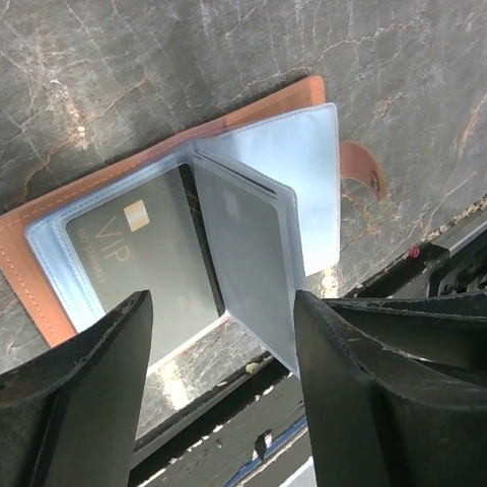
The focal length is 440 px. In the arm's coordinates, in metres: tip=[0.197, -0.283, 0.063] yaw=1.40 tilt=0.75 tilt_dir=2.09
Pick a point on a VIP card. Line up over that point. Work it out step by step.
VIP card: at (146, 254)
Spot straight below the gripper: (157, 250)
Error right in the image ≈ -0.004 m
Error up in the image ≈ -0.001 m
Image right, in the arm's axes = (cos(yaw), sin(yaw)) = (cos(1.40), sin(1.40)) = (0.170, 0.985)
Image up, in the arm's axes = (-sin(yaw), cos(yaw)) = (-0.985, 0.170)
Move = error right × image right + error up × image up = -0.004 × (0.170, 0.985) + (-0.001) × (-0.985, 0.170) = (0.000, -0.004) m
New position = tip + move = (0.197, -0.283) + (0.000, -0.004) = (0.197, -0.287) m
Distance to move = √(0.000² + (-0.004)²) = 0.004 m
Lined up already (within 0.02 m)? 0.004 < 0.02, so yes
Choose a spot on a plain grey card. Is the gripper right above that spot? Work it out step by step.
Plain grey card: at (248, 254)
Spot straight below the gripper: (157, 250)
Error right in the image ≈ 0.025 m
Error up in the image ≈ 0.003 m
Image right, in the arm's axes = (cos(yaw), sin(yaw)) = (cos(1.40), sin(1.40)) = (0.170, 0.985)
Image up, in the arm's axes = (-sin(yaw), cos(yaw)) = (-0.985, 0.170)
Move = error right × image right + error up × image up = 0.025 × (0.170, 0.985) + 0.003 × (-0.985, 0.170) = (0.001, 0.025) m
New position = tip + move = (0.197, -0.283) + (0.001, 0.025) = (0.198, -0.258) m
Distance to move = √(0.001² + 0.025²) = 0.025 m
Lined up (within 0.02 m)? 0.025 ≥ 0.02, so no
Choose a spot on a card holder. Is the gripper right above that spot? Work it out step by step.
Card holder: at (14, 249)
Spot straight below the gripper: (157, 250)
Error right in the image ≈ -0.052 m
Error up in the image ≈ 0.014 m
Image right, in the arm's axes = (cos(yaw), sin(yaw)) = (cos(1.40), sin(1.40)) = (0.170, 0.985)
Image up, in the arm's axes = (-sin(yaw), cos(yaw)) = (-0.985, 0.170)
Move = error right × image right + error up × image up = -0.052 × (0.170, 0.985) + 0.014 × (-0.985, 0.170) = (-0.023, -0.049) m
New position = tip + move = (0.197, -0.283) + (-0.023, -0.049) = (0.174, -0.332) m
Distance to move = √((-0.023)² + (-0.049)²) = 0.054 m
Lined up (within 0.02 m)? 0.054 ≥ 0.02, so no
